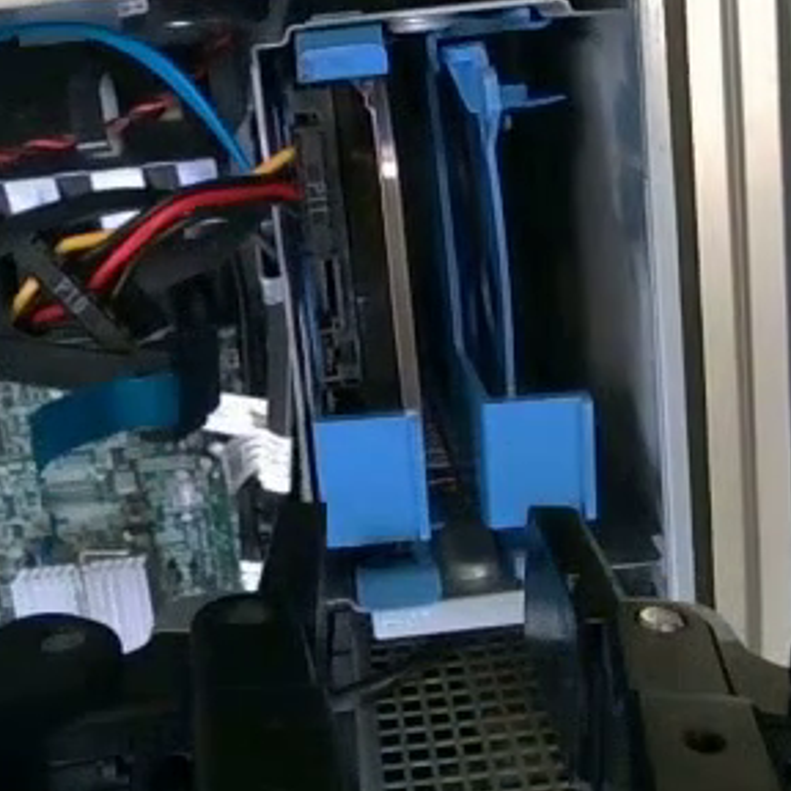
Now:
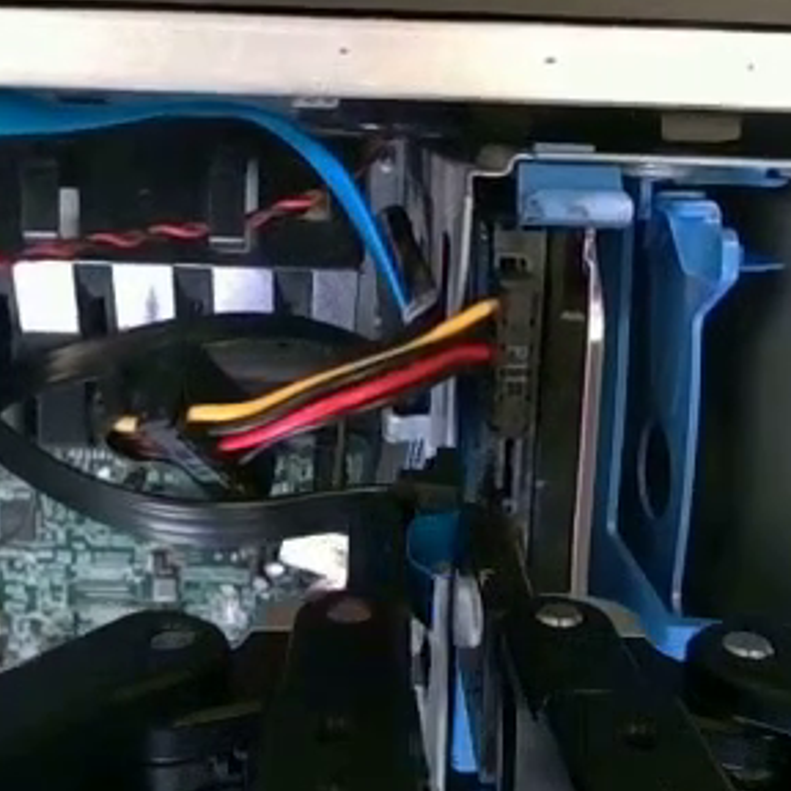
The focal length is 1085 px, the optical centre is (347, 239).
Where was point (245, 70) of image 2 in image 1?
out of view
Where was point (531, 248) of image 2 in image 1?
[320, 103]
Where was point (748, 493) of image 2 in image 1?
[580, 302]
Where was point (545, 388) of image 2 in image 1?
[351, 218]
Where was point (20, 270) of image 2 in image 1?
out of view
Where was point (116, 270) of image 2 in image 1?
[7, 187]
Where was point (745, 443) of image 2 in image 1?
[573, 260]
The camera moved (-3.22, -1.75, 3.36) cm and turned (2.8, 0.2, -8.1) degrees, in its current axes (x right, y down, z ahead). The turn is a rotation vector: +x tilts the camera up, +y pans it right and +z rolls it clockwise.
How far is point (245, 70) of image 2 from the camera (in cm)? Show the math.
Same point in image 1: out of view, so can't triangulate
Depth ≈ 14.9 cm
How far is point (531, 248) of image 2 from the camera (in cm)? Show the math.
Same point in image 1: (320, 103)
Lens distortion: small
Corrected for the turn = (320, 103) rotated by (-2.8, -0.2, 8.1) degrees = (332, 154)
Shift in x = 332 - 531 = -199 px
Pixels from centre = 332 - 347 = -15 px
Depth = (focal length × move right - pixels from centre × move ahead) / shift = (1085 × (-3.22) - (-15) × 3.36) / (-199) = (-3493.7 - (-50.4)) / (-199) = -3443.3 / (-199) = 17.3 cm
